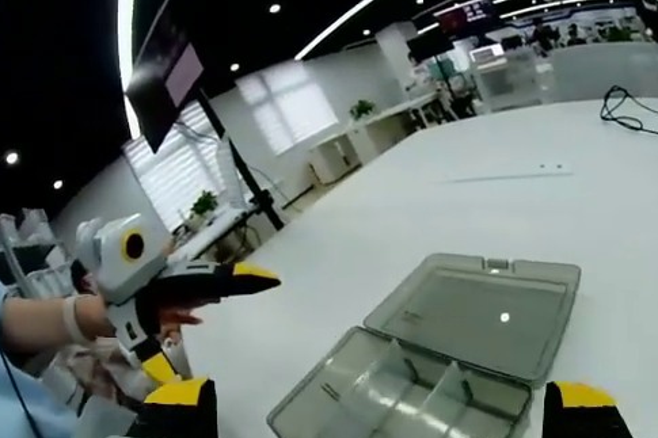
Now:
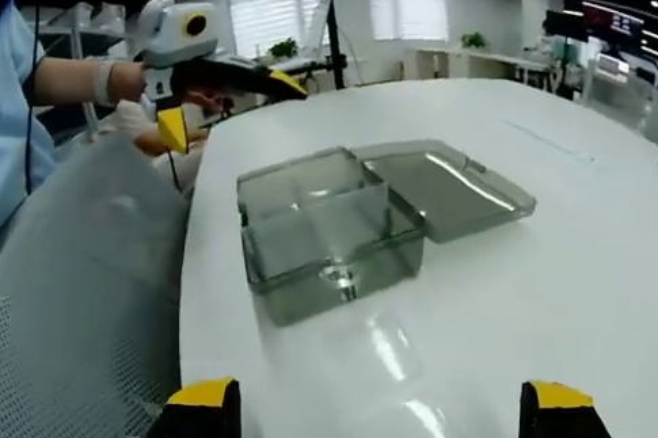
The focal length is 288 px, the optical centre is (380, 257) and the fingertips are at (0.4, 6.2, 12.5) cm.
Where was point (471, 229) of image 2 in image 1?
[557, 342]
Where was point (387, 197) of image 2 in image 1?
[459, 370]
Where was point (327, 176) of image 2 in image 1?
[358, 364]
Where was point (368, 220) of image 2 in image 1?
[453, 398]
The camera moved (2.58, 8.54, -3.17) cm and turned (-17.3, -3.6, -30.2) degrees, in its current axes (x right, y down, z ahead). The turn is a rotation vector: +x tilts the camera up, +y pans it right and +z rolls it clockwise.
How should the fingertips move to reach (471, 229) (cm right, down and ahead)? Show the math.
Match in image 1: (557, 342)
Lens distortion: too large to triangulate
Estimated depth ≈ 19.6 cm
Right of the camera ≈ 6.4 cm
Down from the camera ≈ -2.0 cm
From the fingertips = (right, down, depth) − fingertips = (6.4, -2.0, 19.6) − (0.4, 6.2, 12.5) = (6.0, -8.2, 7.1) cm
Would the fingertips close on that exact spot? no
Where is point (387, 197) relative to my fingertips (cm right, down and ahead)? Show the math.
Match in image 1: (459, 370)
Lens distortion: too large to triangulate
Estimated depth ≈ 21.4 cm
Right of the camera = (x − centre x) × depth ÷ focal length = (387 − 380) × 21.4 ÷ 288 = 0.5 cm
Down from the camera = (y − centre y) × depth ÷ focal length = (197 − 257) × 21.4 ÷ 288 = -4.5 cm
From the fingertips = (right, down, depth) − fingertips = (0.5, -4.5, 21.4) − (0.4, 6.2, 12.5) = (0.1, -10.7, 8.9) cm
Would the fingertips close on that exact spot? no
